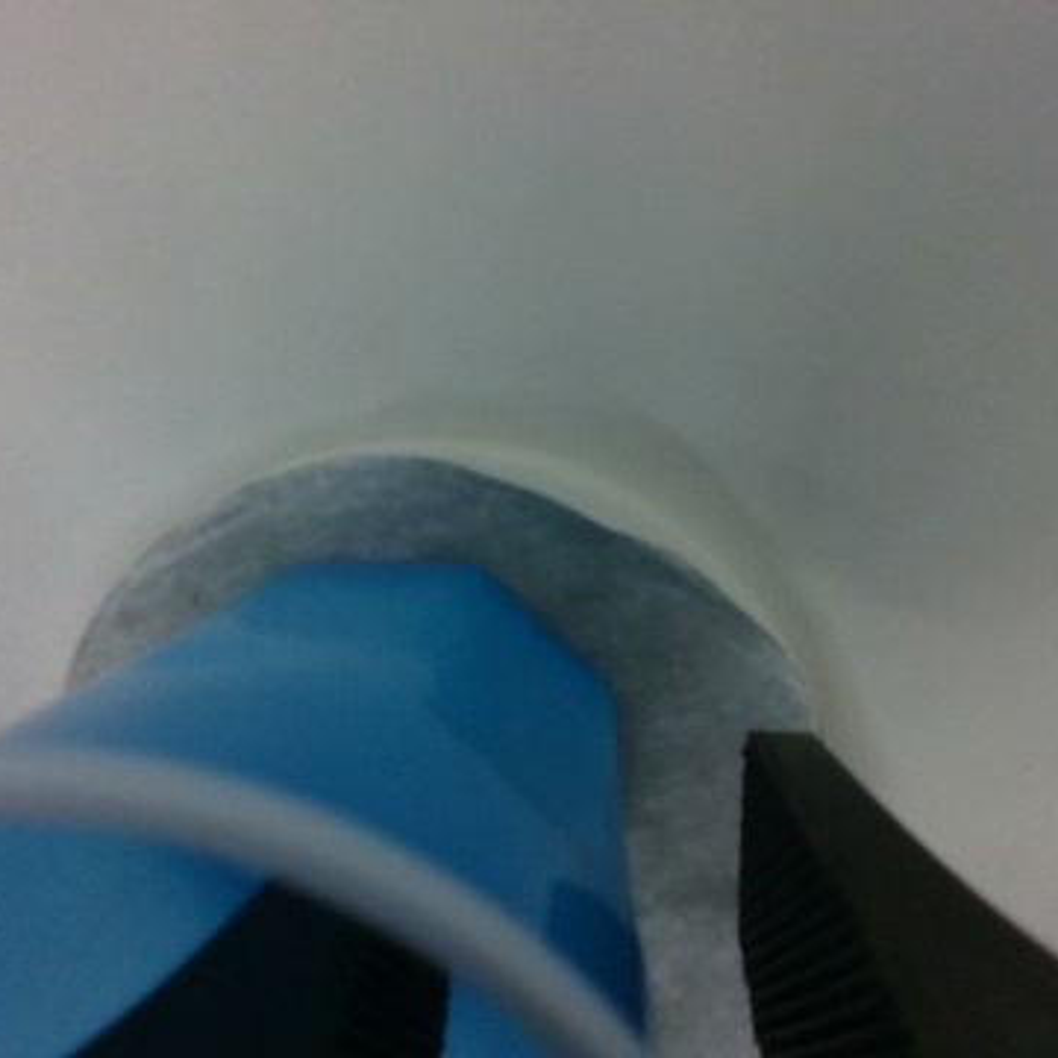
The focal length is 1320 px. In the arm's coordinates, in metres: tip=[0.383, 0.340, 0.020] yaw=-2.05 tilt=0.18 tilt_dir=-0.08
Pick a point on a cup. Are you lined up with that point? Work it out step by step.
Cup: pixel (401, 733)
Going straight down, the gripper lands at: (613, 829)
Error right in the picture ≈ -0.020 m
Error up in the picture ≈ 0.012 m
Picture right, in the arm's axes = (cos(yaw), sin(yaw)) = (cos(-2.05), sin(-2.05)) = (-0.461, -0.887)
Picture up, in the arm's axes = (-sin(yaw), cos(yaw)) = (0.887, -0.461)
Move = error right × picture right + error up × picture up = -0.020 × (-0.461, -0.887) + 0.012 × (0.887, -0.461) = (0.020, 0.012) m
New position = tip + move = (0.383, 0.340) + (0.020, 0.012) = (0.403, 0.352) m
Distance to move = √(0.020² + 0.012²) = 0.023 m
Lined up (within 0.02 m)? 0.023 ≥ 0.02, so no
